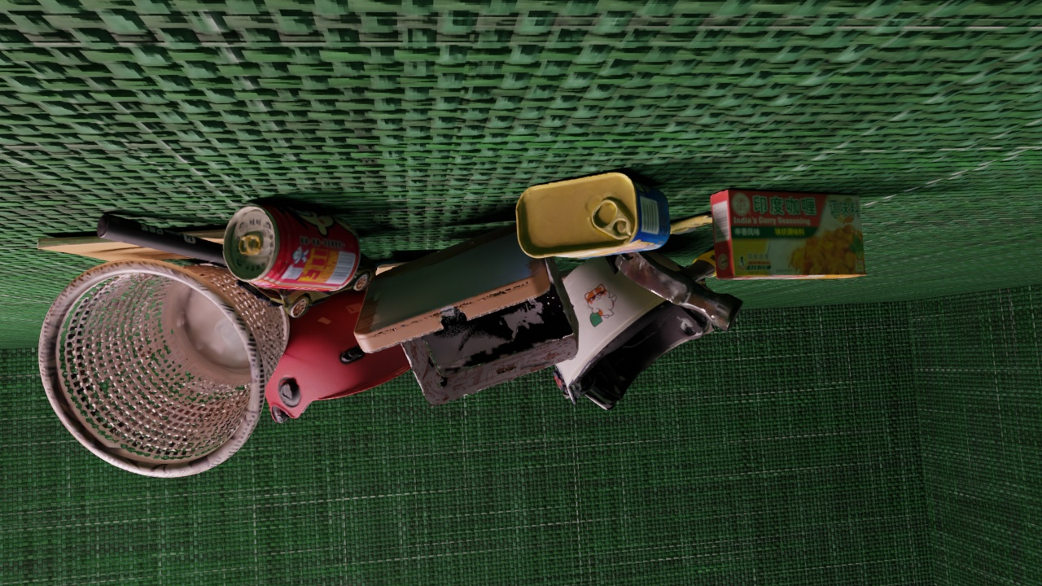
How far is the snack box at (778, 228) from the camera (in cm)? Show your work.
Edge pixels: (712, 234), (863, 234)
Real size ≈ 13.7 cm
Apparent size = 863 − 712 = 151 px
Focal length ≈ 750 px
Distance = focal length × real size / apparent size = 750 × 13.7 / 151 = 68.0 cm
